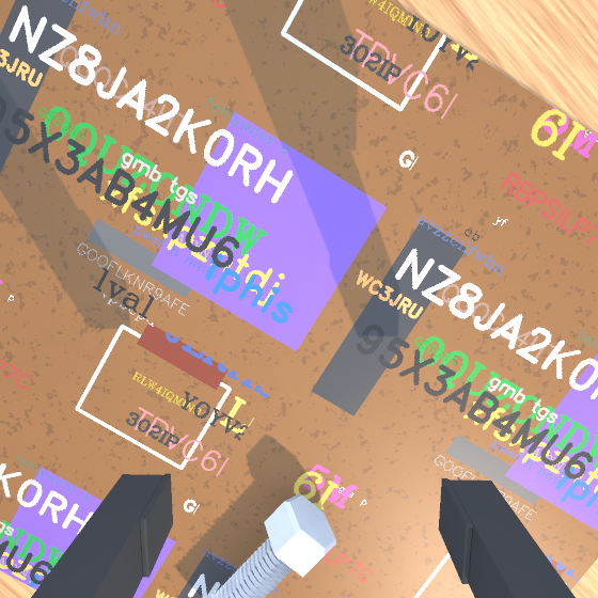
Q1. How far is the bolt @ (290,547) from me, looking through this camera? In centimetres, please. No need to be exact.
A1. 17 cm

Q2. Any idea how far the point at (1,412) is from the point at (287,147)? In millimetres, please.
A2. 167 mm

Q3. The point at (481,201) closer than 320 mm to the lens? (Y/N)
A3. Y

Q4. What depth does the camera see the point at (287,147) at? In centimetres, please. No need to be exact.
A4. 17 cm

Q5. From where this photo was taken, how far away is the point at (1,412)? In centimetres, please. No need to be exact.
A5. 19 cm

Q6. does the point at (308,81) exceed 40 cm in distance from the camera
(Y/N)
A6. N

